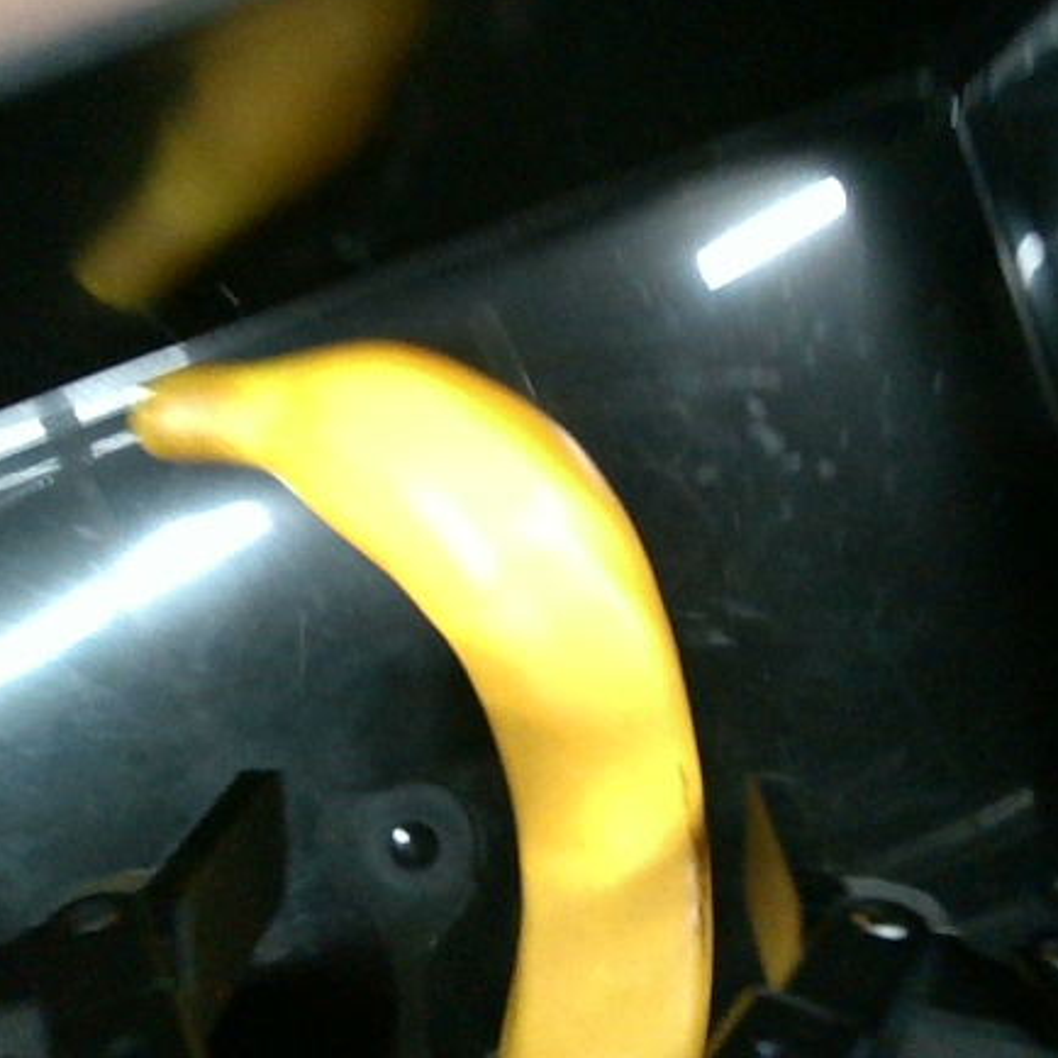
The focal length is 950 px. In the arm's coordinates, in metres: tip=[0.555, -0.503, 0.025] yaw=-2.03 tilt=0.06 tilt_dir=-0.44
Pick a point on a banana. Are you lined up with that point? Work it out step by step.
Banana: at (437, 471)
Going straight down, the gripper lands at: (514, 840)
Offset right in the image ≈ -0.010 m
Offset up in the image ≈ 0.064 m
Image right, in the arm's axes = (cos(yaw), sin(yaw)) = (cos(-2.03), sin(-2.03)) = (-0.443, -0.896)
Image up, in the arm's axes = (-sin(yaw), cos(yaw)) = (0.896, -0.443)
Move = offset right × image right + offset up × image up = -0.010 × (-0.443, -0.896) + 0.064 × (0.896, -0.443) = (0.062, -0.019) m
Target = tip + move = (0.555, -0.503) + (0.062, -0.019) = (0.617, -0.522) m
Length of the move = √(0.062² + (-0.019)²) = 0.065 m
Lined up (within 0.02 m)? 0.065 ≥ 0.02, so no
